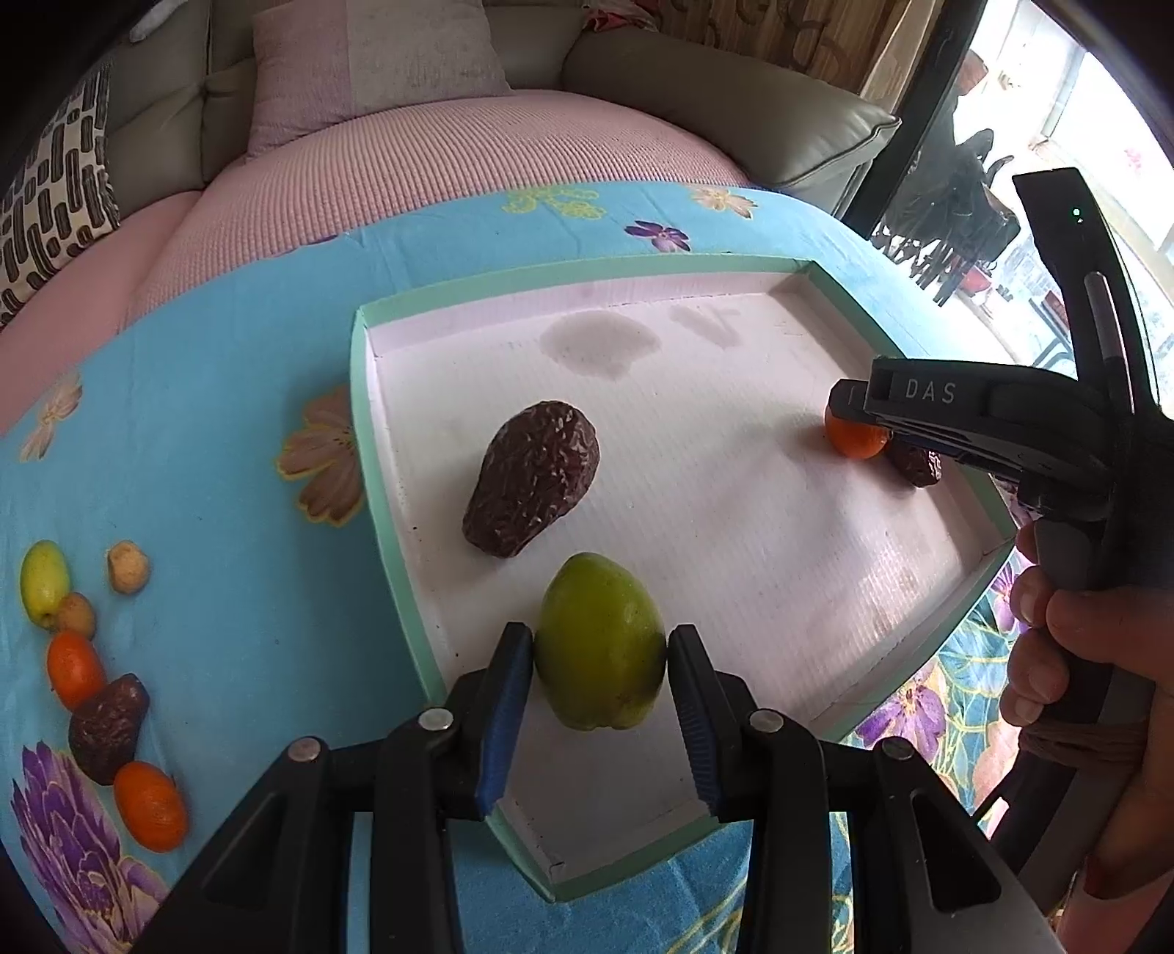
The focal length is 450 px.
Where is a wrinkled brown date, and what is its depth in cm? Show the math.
Pixel: (533, 478)
Edge pixels: (485, 553), (575, 408)
Span in pixels = √((575 − 485)² + (553 − 408)²) = 171 px
Physical span ≈ 5.6 cm
Distance from the camera = focal length × physical span / span in pixels = 450 × 5.6 / 171 = 14.7 cm
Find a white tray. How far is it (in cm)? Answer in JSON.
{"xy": [362, 412], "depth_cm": 14.4}
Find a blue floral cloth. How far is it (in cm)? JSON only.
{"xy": [213, 412], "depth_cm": 16.5}
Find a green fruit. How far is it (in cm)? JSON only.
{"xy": [599, 650], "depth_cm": 10.3}
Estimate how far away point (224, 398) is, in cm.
16.9
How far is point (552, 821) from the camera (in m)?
0.119
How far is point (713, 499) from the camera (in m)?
0.181
